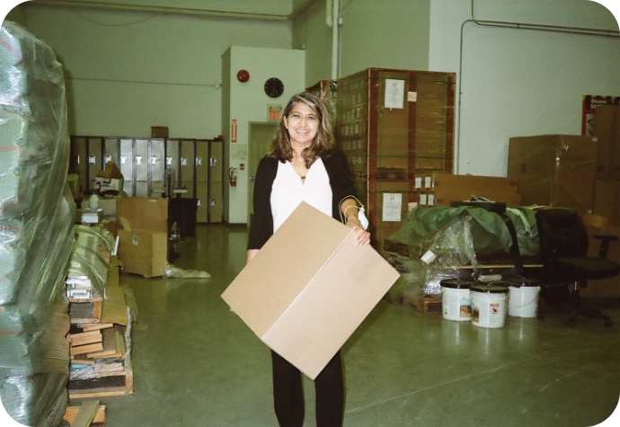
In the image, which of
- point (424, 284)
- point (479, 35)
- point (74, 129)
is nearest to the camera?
point (424, 284)

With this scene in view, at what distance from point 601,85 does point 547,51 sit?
81 cm

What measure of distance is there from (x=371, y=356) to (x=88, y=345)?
5.33 ft

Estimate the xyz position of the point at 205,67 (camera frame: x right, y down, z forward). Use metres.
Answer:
(-2.08, -2.89, 11.31)

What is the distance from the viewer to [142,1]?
1052cm

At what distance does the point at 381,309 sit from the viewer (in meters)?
4.70

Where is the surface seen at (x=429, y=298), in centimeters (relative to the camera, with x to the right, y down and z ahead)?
(96, 68, 459)

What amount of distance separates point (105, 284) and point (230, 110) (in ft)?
26.0

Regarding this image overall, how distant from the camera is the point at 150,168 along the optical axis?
11039 mm

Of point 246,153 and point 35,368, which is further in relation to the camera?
point 246,153

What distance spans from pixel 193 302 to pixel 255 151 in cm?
664

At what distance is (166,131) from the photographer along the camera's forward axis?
10930 mm

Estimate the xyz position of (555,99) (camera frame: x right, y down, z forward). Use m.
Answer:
(2.83, -1.32, 6.57)

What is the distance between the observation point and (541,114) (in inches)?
258

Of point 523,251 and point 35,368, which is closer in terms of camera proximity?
point 35,368

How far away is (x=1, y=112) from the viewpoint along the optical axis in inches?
67.7

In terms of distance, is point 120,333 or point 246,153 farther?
point 246,153

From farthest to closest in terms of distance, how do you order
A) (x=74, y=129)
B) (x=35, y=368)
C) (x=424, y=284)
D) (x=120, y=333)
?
(x=74, y=129) > (x=424, y=284) > (x=120, y=333) > (x=35, y=368)

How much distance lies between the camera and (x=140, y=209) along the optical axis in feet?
22.1

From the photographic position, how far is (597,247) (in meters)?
5.04

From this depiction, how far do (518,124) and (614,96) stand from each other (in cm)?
129

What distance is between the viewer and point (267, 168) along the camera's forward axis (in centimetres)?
202

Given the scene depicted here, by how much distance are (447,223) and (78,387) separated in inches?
121
